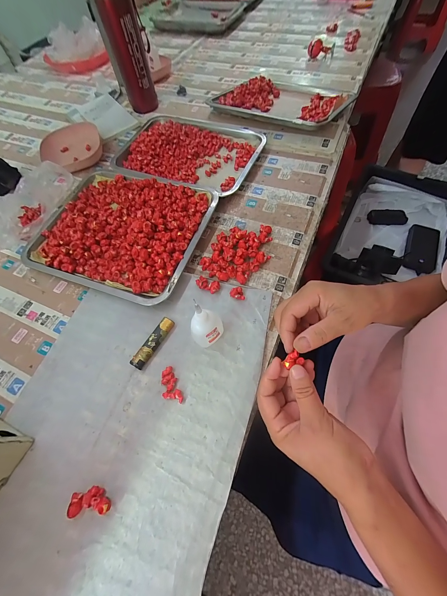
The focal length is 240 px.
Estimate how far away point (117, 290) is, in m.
0.419
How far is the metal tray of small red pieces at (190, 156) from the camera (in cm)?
52.7
